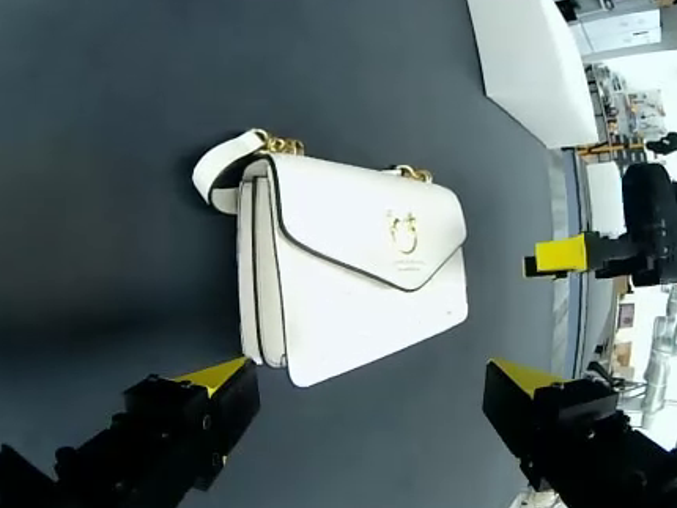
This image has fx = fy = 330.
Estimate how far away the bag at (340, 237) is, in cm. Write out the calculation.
True size: about 14.2 cm
Edges: (317, 158), (376, 359)
Size in the image = sqrt((376 - 317)^2 + (359 - 158)^2) = 209 px
Depth = focal length * true size / size in the image = 330 * 14.2 / 209 = 22.4 cm
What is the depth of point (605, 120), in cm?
381.5
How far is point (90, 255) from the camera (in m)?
0.15
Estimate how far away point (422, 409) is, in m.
0.36
